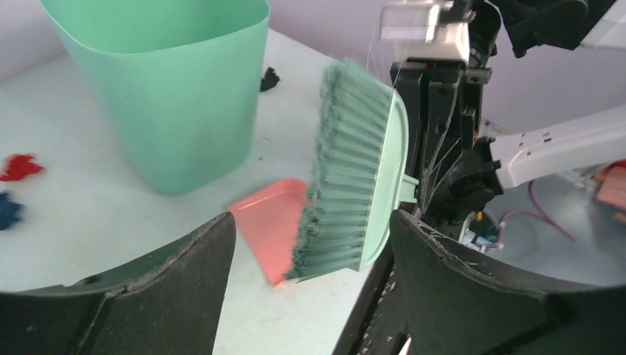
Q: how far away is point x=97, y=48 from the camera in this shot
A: 0.410 metres
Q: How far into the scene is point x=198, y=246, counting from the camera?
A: 0.101 metres
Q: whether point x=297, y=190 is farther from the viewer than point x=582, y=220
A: No
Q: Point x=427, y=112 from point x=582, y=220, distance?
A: 0.562 metres
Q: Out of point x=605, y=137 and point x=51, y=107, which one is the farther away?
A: Point x=51, y=107
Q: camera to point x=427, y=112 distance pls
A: 0.276 metres
